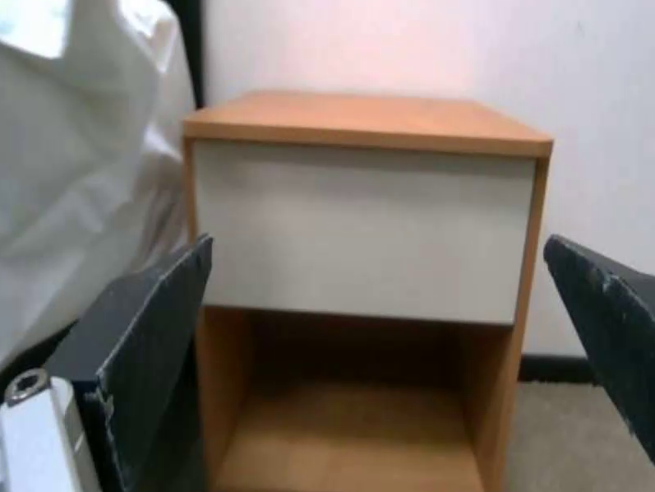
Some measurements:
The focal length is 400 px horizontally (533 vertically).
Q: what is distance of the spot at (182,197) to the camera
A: 56.8 centimetres.
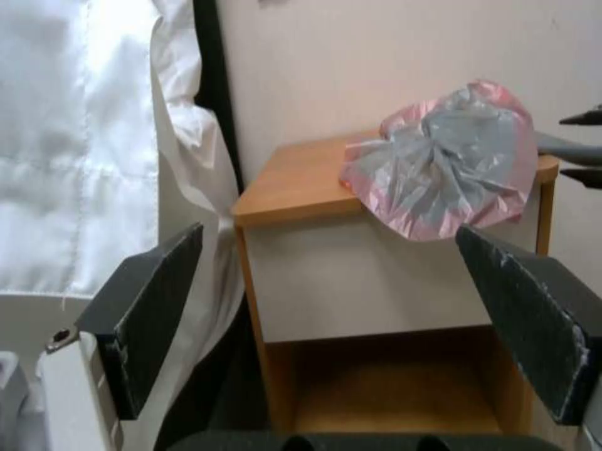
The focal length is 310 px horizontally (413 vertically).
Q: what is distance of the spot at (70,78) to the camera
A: 13.4 centimetres.
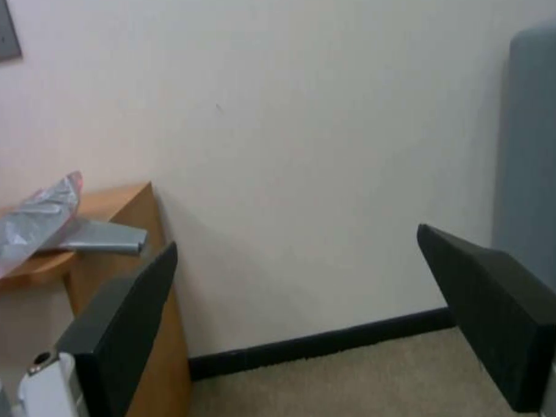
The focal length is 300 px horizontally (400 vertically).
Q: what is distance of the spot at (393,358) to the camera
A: 78.3 centimetres.
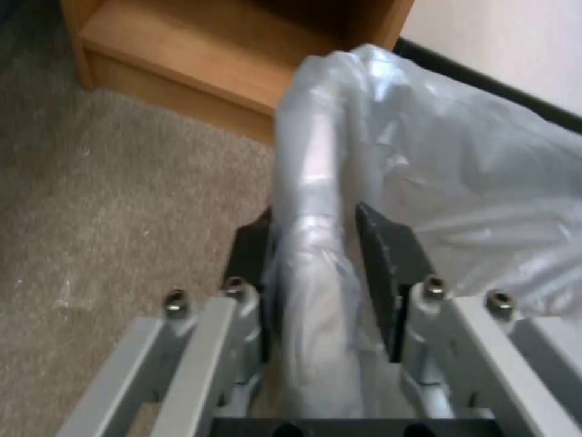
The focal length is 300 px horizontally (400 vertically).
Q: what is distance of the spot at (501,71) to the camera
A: 69.1 centimetres.
